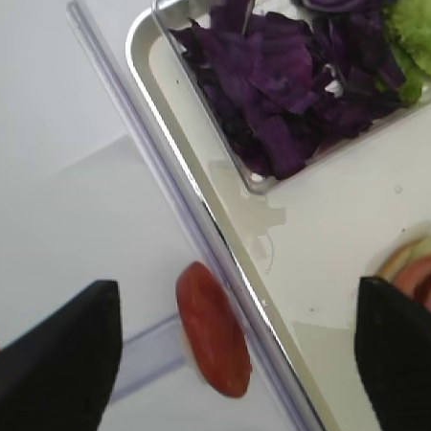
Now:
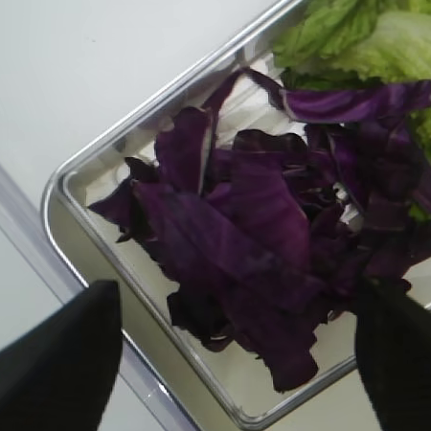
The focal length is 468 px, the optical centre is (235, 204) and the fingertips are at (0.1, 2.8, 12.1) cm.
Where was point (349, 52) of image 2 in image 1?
out of view
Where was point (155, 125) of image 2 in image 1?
out of view
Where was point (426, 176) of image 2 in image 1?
[389, 61]
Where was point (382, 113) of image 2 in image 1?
[366, 5]
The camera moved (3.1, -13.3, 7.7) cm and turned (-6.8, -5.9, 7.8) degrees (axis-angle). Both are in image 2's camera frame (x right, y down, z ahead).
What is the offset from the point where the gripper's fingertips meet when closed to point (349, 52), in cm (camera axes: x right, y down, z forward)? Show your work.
Same point in image 1: out of view, so can't triangulate
Depth by eye ≈ 19.2 cm
Right of the camera = (x - centre x) · depth / focal length = (349 - 235) · 19.2 / 468 = 4.7 cm
Down from the camera = (y - centre y) · depth / focal length = (52 - 204) · 19.2 / 468 = -6.2 cm
From the fingertips = (right, down, depth) - fingertips = (4.7, -6.2, 19.2) - (0.1, 2.8, 12.1) = (4.6, -9.0, 7.1) cm
Is that point where the fingertips would close? no
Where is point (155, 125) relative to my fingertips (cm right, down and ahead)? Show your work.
Same point in image 1: out of view, so can't triangulate
Depth by eye ≈ 20.7 cm
Right of the camera = (x - centre x) · depth / focal length = (155 - 235) · 20.7 / 468 = -3.5 cm
Down from the camera = (y - centre y) · depth / focal length = (125 - 204) · 20.7 / 468 = -3.5 cm
From the fingertips = (right, down, depth) - fingertips = (-3.5, -3.5, 20.7) - (0.1, 2.8, 12.1) = (-3.6, -6.3, 8.6) cm
Is that point where the fingertips would close? no
